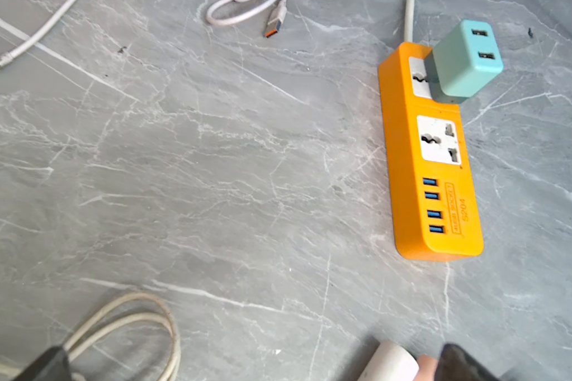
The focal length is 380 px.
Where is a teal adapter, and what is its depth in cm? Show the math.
Location: (463, 62)
Edges: (442, 39), (483, 87)
Apparent size = √((483 − 442)² + (87 − 39)²) = 63 px
True size ≈ 4.3 cm
Depth = focal length × true size ÷ apparent size = 380 × 4.3 ÷ 63 = 25.9 cm
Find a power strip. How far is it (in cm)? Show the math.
Location: (433, 190)
Edges: (408, 42), (442, 261)
Apparent size = √((442 − 408)² + (261 − 42)²) = 222 px
True size ≈ 16.0 cm
Depth = focal length × true size ÷ apparent size = 380 × 16.0 ÷ 222 = 27.4 cm
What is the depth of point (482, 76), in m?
0.258
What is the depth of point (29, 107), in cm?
24.3
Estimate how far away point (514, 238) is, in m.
0.304
